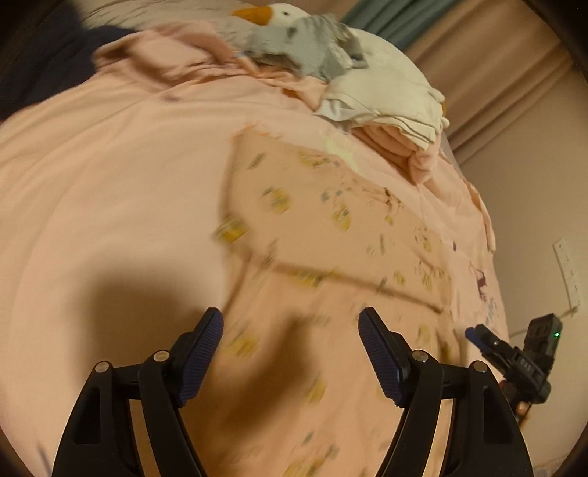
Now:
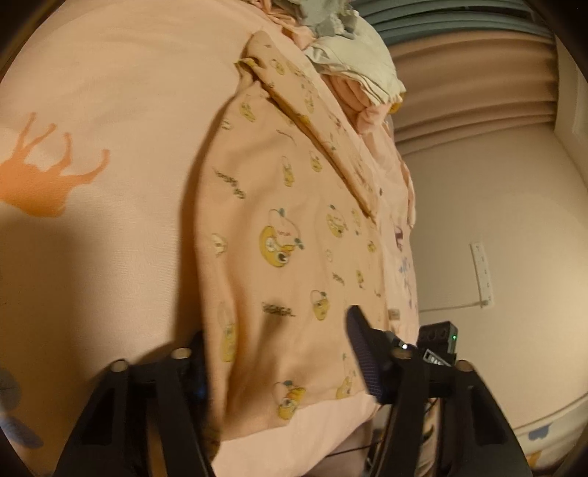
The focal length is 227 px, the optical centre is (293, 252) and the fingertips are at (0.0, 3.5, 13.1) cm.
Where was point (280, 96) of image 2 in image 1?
[290, 264]
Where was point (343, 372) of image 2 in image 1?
out of view
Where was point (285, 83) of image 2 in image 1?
[294, 223]
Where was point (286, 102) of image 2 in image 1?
[300, 267]
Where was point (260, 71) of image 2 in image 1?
[248, 242]
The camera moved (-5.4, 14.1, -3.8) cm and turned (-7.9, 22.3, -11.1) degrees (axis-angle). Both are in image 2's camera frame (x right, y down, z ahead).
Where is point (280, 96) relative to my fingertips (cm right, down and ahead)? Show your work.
Match in image 1: (290, 264)
Lens distortion: too large to triangulate
Estimated depth ≈ 20.2 cm
Right of the camera ≈ -1.4 cm
Down from the camera ≈ -16.7 cm
From the fingertips = (right, down, depth) − fingertips = (-1.4, -16.7, 20.2) − (0.0, 3.5, 13.1) = (-1.4, -20.2, 7.1) cm
Would the fingertips close on that exact spot? no
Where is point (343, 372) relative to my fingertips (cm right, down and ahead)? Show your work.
Match in image 1: out of view, so can't triangulate
Estimated depth ≈ 18.5 cm
Right of the camera ≈ 4.6 cm
Down from the camera ≈ 11.2 cm
From the fingertips = (right, down, depth) − fingertips = (4.6, 11.2, 18.5) − (0.0, 3.5, 13.1) = (4.6, 7.7, 5.4) cm
Would the fingertips close on that exact spot? no
